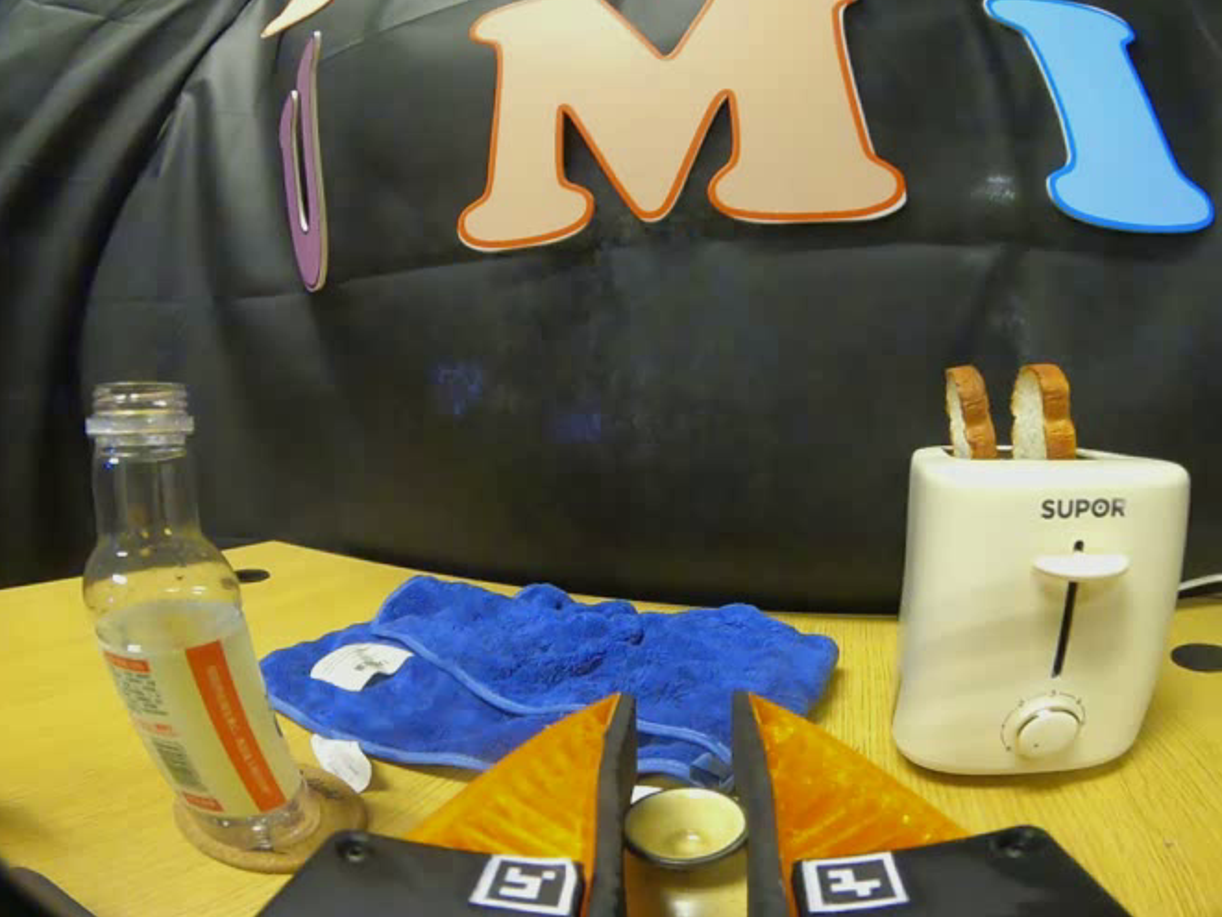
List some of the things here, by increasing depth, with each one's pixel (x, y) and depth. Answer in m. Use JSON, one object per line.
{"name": "white toaster", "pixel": [1038, 598], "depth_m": 0.200}
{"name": "bread slice", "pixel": [1041, 424], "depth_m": 0.284}
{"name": "bread slice", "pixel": [971, 431], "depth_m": 0.288}
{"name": "blue towel", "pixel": [488, 672], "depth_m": 0.310}
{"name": "colorful letter cutout", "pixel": [298, 122], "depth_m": 0.470}

